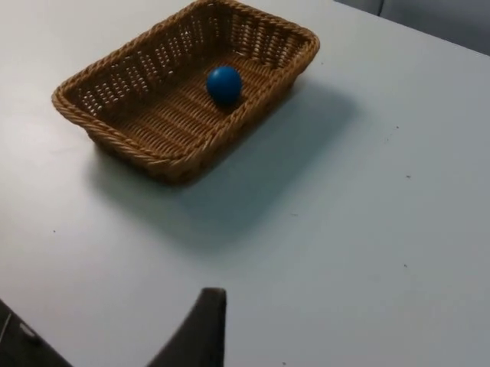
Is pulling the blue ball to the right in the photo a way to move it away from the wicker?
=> Yes.
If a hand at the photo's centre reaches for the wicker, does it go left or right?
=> Left.
